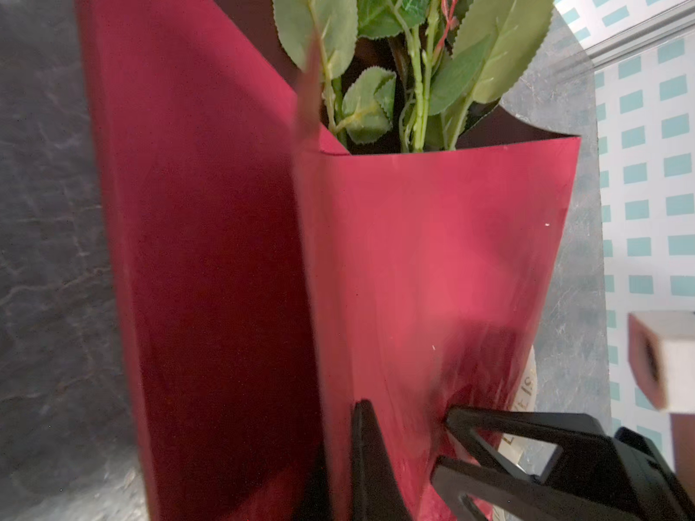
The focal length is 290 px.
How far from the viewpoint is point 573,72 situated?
16.86 inches

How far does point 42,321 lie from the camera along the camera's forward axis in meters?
0.092

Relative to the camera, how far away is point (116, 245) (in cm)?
10.1

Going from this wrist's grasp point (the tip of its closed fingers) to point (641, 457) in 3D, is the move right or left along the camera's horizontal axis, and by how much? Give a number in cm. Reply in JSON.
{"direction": "right", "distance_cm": 14.7}

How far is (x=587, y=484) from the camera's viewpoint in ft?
0.514

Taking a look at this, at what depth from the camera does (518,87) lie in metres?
0.308

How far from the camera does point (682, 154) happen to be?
456 millimetres

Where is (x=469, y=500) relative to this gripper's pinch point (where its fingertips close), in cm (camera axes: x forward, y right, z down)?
(5.0, 6.0, 6.2)

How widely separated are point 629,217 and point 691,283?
0.127 meters

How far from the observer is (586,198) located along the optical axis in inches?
17.69

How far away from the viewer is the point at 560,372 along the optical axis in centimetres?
35.6

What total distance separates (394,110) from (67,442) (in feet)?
0.620

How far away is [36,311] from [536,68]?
0.469 m

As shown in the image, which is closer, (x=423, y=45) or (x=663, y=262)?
(x=423, y=45)

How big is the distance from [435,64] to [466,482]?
0.201 meters

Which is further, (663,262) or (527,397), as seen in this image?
(663,262)

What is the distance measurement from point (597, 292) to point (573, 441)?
420 millimetres

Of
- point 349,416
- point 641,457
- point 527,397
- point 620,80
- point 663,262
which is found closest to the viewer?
point 349,416

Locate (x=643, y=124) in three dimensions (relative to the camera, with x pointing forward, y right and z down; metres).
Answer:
(0.491, 0.516, -0.222)

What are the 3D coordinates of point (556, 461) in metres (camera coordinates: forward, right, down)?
(0.164, 0.117, 0.105)

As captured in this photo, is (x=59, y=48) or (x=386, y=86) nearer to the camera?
(x=59, y=48)

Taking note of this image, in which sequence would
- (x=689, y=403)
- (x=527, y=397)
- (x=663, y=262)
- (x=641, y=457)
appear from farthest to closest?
(x=663, y=262), (x=527, y=397), (x=641, y=457), (x=689, y=403)

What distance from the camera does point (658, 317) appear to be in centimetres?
13.2

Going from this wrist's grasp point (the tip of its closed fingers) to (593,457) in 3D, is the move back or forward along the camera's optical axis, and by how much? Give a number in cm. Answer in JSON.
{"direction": "forward", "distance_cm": 5.9}

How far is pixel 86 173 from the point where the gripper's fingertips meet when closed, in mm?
116

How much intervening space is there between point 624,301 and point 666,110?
0.306 metres

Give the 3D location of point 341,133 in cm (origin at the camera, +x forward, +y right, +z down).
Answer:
(14.3, -0.3, -5.9)
